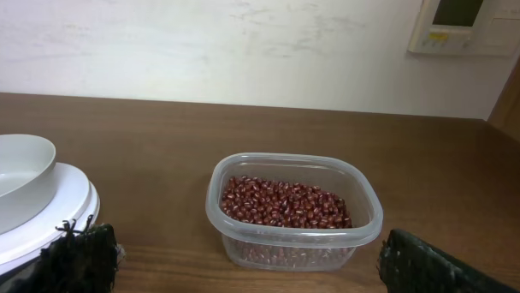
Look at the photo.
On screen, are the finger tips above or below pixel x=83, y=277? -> Above
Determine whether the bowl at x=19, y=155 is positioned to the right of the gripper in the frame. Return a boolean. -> False
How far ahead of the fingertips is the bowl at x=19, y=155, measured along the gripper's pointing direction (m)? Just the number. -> 0.191
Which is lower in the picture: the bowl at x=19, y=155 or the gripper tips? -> The gripper tips
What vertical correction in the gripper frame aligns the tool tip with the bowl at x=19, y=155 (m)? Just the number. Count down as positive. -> 0.070
